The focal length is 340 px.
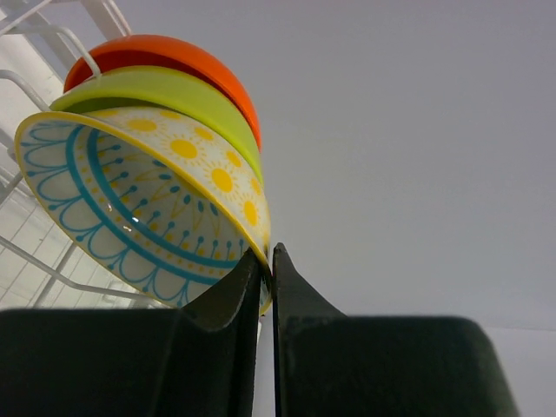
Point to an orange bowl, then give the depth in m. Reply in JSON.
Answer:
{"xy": [187, 56], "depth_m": 0.162}

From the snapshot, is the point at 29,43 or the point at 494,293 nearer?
the point at 29,43

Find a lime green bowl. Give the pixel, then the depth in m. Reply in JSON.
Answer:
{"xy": [174, 91], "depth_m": 0.142}

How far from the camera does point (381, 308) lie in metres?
0.900

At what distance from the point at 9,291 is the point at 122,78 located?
345 millimetres

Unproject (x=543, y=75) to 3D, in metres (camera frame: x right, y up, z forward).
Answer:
(0.270, 0.141, 0.348)

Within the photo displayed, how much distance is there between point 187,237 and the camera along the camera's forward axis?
0.195 m

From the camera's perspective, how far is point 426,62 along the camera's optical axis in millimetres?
353

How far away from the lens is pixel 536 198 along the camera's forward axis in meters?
0.493

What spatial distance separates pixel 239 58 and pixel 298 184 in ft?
0.724

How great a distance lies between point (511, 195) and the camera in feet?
1.621

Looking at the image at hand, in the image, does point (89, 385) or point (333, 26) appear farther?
point (333, 26)

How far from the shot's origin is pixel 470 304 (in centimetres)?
80.0

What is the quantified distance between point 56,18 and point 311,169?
1.207ft

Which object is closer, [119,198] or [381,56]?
[119,198]

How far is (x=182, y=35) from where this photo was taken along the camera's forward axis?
0.373 meters

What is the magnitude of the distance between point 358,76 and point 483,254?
445mm

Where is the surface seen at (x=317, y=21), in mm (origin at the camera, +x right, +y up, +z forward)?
(34, 191, 338)

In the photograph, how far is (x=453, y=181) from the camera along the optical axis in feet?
1.594
